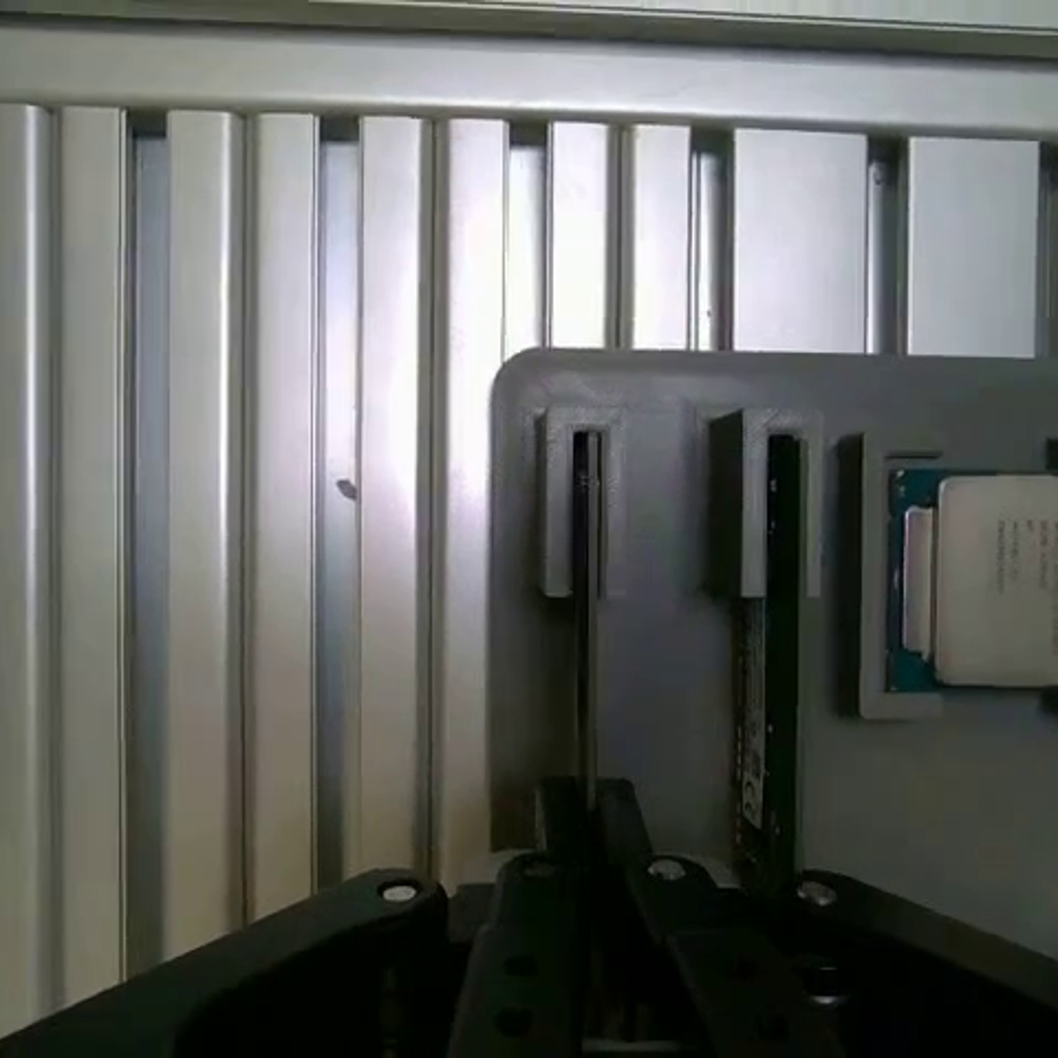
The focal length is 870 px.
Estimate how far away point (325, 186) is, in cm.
18.7
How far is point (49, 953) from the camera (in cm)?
18.2
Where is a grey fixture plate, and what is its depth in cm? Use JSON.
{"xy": [1045, 827], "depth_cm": 18.6}
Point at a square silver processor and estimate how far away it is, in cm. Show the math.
Position in the image: (1028, 560)
Endpoints: (1028, 474), (1028, 686)
Size in pixels = 686 − 474 = 212 px
Actual size ≈ 4.2 cm
Depth = focal length × actual size ÷ size in pixels = 870 × 4.2 ÷ 212 = 17.2 cm
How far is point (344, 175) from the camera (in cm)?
18.8
